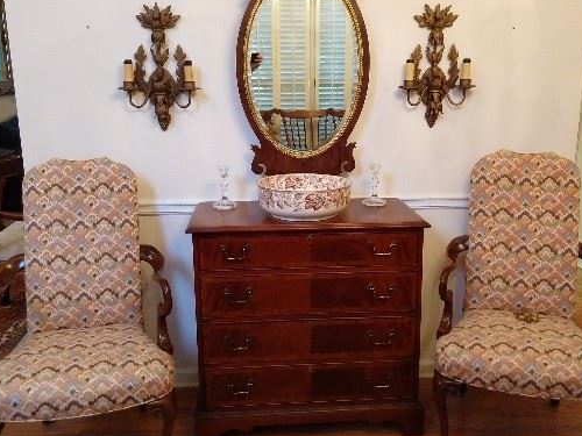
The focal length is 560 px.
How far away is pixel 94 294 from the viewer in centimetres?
226

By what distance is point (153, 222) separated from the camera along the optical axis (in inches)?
100

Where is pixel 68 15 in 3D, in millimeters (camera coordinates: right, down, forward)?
(-908, -826, 2290)

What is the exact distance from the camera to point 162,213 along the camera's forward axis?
2536 millimetres

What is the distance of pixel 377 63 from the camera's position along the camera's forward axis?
2425mm

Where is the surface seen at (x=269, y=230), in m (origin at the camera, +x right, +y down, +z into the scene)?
(-0.08, 0.05, 2.13)

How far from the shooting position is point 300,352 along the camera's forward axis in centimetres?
226

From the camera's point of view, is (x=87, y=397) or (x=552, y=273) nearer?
(x=87, y=397)

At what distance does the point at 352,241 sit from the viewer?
217cm

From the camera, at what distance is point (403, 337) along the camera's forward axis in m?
2.27

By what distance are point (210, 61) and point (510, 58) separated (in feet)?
4.28

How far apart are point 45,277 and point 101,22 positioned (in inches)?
41.6

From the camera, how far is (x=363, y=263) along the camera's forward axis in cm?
219

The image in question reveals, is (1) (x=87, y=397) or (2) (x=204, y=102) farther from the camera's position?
(2) (x=204, y=102)

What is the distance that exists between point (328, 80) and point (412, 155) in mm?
517

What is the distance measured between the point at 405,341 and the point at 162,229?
1165 millimetres

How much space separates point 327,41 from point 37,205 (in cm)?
135

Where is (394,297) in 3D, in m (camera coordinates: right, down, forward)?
(0.41, 0.31, 2.22)

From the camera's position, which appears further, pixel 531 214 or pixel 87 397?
pixel 531 214

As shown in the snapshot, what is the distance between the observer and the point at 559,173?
7.74 ft

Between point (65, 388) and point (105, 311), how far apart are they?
0.48m
